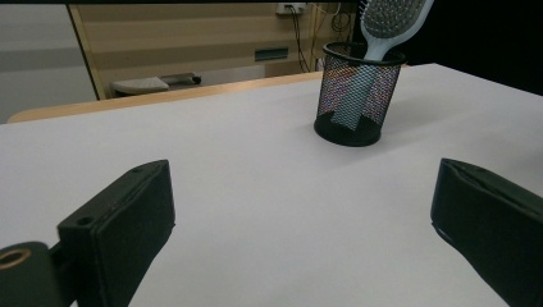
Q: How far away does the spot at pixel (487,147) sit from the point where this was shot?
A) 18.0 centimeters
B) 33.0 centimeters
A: B) 33.0 centimeters
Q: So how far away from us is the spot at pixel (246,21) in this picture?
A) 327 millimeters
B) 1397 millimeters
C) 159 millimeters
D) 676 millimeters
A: B) 1397 millimeters
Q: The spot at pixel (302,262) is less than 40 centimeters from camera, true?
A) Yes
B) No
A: A) Yes
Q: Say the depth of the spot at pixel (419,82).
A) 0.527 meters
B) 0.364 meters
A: A) 0.527 meters
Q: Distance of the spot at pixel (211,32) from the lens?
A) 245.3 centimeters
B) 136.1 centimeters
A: B) 136.1 centimeters
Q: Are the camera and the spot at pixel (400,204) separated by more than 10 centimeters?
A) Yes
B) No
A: A) Yes
